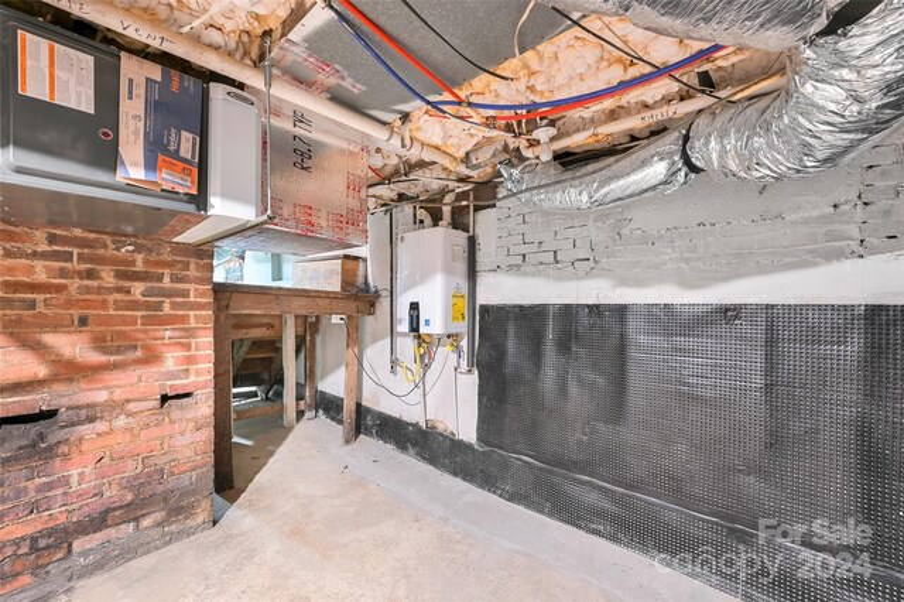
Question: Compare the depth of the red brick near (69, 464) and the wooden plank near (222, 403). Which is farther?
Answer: wooden plank

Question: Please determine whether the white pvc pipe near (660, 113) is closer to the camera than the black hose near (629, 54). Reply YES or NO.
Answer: NO.

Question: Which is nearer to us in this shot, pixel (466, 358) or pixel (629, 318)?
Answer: pixel (629, 318)

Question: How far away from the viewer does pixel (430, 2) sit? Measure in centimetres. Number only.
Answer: 127

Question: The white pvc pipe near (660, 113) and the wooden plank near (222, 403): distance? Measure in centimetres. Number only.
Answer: 242

